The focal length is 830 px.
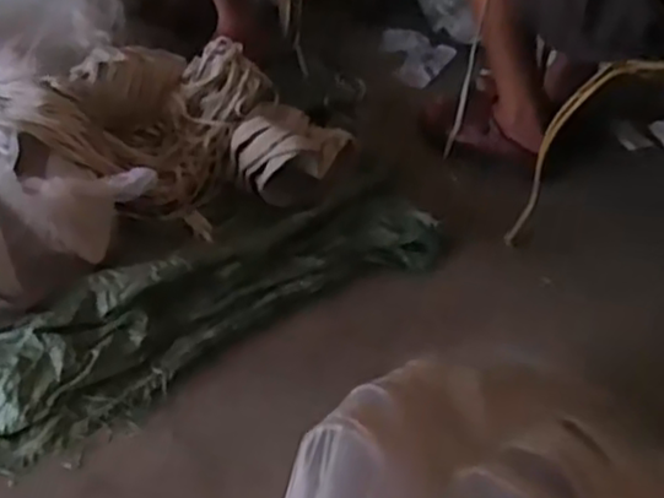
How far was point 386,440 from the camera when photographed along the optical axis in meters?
0.79

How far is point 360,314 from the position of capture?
3.903 feet

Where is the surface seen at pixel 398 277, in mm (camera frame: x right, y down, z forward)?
(100, 44, 1278)

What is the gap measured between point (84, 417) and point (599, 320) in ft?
2.38

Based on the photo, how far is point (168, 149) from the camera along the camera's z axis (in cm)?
142.9

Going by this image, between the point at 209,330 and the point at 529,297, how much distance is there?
47.1cm

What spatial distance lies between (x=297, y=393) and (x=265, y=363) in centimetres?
7.1

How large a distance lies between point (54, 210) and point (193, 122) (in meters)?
0.32

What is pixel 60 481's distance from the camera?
979mm

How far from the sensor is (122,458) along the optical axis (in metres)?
1.00

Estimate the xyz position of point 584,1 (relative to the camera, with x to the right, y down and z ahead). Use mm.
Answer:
(335, -329, 1125)

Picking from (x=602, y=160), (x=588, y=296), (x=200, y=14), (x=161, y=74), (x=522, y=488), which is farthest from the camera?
(x=200, y=14)

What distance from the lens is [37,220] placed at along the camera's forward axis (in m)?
1.17

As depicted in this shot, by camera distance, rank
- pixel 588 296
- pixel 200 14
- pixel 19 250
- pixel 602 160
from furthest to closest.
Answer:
1. pixel 200 14
2. pixel 602 160
3. pixel 588 296
4. pixel 19 250

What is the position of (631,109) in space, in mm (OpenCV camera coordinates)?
(555, -259, 1575)

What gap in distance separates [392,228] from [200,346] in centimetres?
36.4

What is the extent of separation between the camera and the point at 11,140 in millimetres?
1174

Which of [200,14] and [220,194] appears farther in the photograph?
[200,14]

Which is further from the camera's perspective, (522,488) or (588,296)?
(588,296)

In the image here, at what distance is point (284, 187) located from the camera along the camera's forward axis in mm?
1340

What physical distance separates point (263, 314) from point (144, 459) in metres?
0.29

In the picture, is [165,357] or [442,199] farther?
[442,199]

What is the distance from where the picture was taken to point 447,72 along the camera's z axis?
70.11 inches
